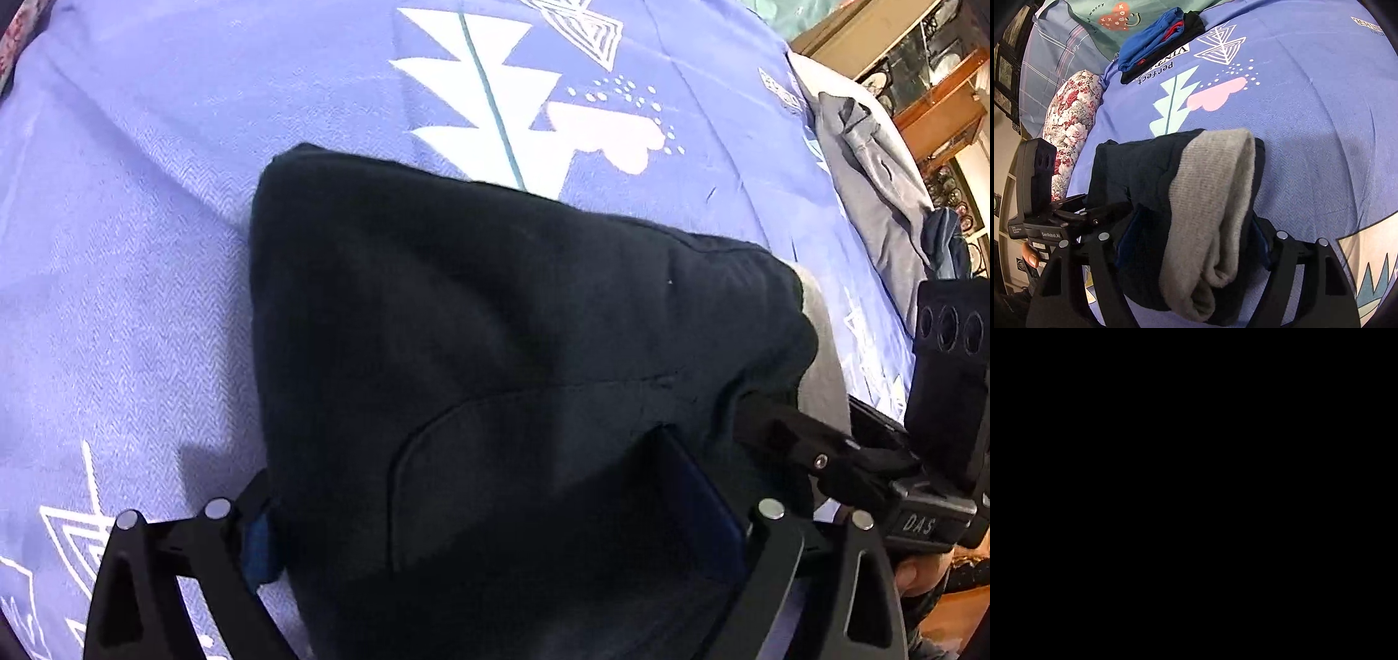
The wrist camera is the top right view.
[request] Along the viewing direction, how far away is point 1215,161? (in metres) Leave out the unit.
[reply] 0.09
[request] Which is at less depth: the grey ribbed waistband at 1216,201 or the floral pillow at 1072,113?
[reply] grey ribbed waistband
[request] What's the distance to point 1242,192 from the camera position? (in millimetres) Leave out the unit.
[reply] 92
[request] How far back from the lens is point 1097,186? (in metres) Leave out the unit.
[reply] 0.17
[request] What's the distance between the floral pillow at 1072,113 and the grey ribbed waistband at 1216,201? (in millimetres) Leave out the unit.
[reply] 594
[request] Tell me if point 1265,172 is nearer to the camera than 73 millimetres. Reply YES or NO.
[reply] NO
